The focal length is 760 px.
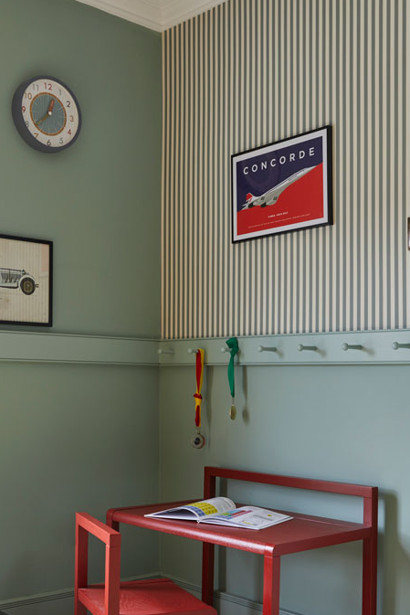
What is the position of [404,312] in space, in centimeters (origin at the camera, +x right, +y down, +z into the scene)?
(67, 2, 261)

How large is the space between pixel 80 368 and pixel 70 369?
0.05 m

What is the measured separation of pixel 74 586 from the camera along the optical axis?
2867 mm

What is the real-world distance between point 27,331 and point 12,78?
1007mm

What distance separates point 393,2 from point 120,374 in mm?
1779

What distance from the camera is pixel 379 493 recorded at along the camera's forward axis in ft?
8.58

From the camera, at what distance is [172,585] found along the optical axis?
2.53 m

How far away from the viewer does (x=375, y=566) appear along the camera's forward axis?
2513 millimetres

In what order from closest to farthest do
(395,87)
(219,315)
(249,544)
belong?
1. (249,544)
2. (395,87)
3. (219,315)

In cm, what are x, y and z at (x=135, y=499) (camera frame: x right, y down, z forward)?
(-31, 86, 333)

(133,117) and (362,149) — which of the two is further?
(133,117)

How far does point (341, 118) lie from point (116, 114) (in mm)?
1068

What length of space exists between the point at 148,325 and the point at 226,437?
0.65m

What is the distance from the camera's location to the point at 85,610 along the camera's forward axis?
245 cm

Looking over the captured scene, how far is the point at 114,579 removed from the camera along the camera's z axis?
2136mm

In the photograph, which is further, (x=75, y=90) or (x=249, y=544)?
(x=75, y=90)

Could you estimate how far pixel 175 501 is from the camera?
3.28 metres

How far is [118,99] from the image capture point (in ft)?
11.3

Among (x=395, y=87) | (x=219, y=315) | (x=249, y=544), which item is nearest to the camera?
(x=249, y=544)

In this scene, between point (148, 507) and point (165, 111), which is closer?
point (148, 507)

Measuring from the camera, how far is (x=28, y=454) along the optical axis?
298 cm

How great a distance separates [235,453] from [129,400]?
0.55 metres

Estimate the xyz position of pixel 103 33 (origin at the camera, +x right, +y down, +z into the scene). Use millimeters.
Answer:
(-448, -1191, 3405)
